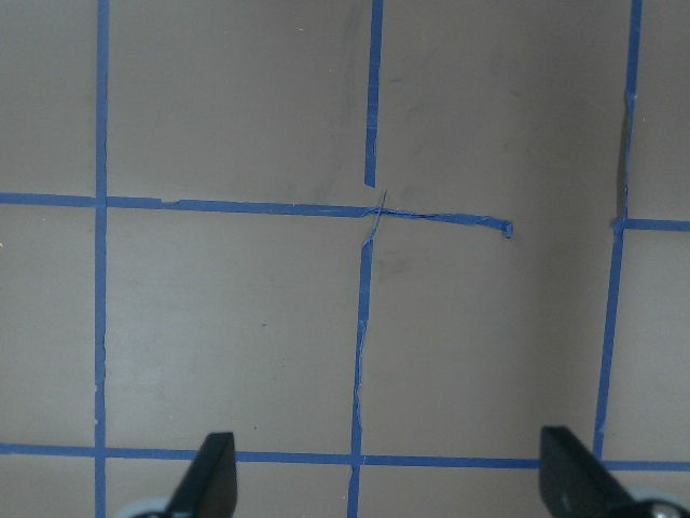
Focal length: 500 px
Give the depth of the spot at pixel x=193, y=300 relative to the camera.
about 470 millimetres

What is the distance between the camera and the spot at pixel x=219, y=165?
about 458 millimetres

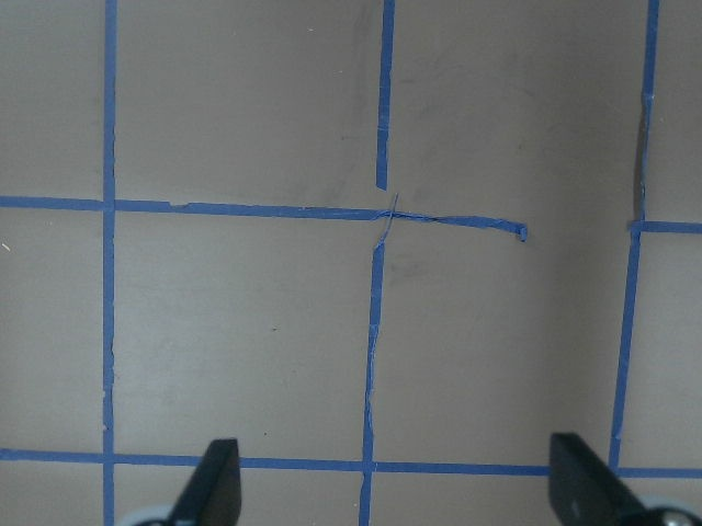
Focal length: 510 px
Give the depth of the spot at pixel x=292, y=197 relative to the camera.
about 463 millimetres

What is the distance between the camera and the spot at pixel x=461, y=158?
about 462 millimetres

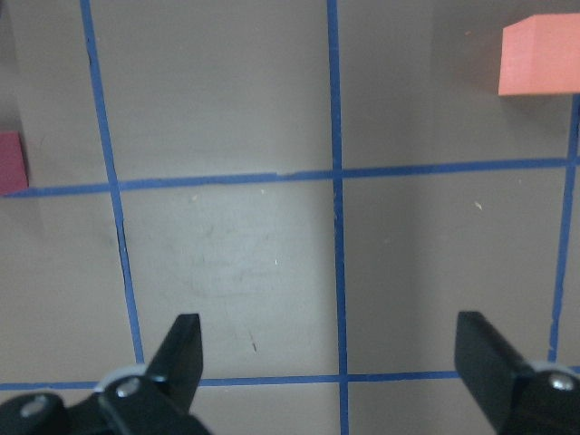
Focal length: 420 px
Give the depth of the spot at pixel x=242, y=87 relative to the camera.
about 423 millimetres

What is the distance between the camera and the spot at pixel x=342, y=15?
about 405 millimetres

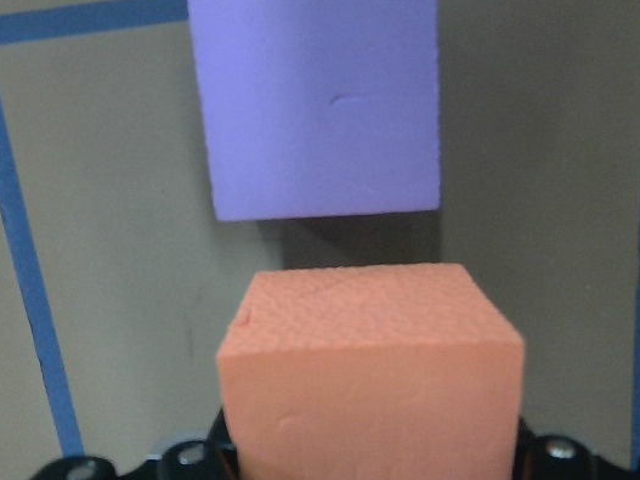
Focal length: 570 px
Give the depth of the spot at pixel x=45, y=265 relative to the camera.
about 221 millimetres

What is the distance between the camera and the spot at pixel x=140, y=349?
about 229 millimetres

